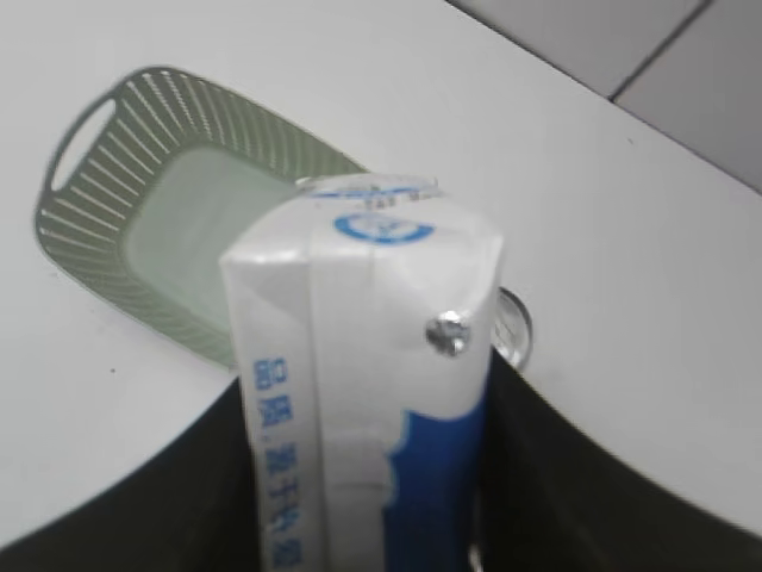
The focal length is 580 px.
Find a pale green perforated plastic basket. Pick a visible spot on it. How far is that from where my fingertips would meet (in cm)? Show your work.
Where the fingertips would meet: at (378, 386), depth ≈ 12.1 cm
Pale green perforated plastic basket: at (188, 161), depth ≈ 46.0 cm
Forward = object depth − fingertip depth = 46.0 − 12.1 = 33.9 cm
Right of the fingertips ≈ -15.2 cm
Down from the fingertips ≈ -10.6 cm
Total distance = √(forward² + right² + down²) = √(33.9² + (-15.2)² + (-10.6)²) = 38.6 cm
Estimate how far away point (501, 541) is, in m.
0.089
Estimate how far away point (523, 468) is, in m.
0.077
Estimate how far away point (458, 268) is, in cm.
7.5
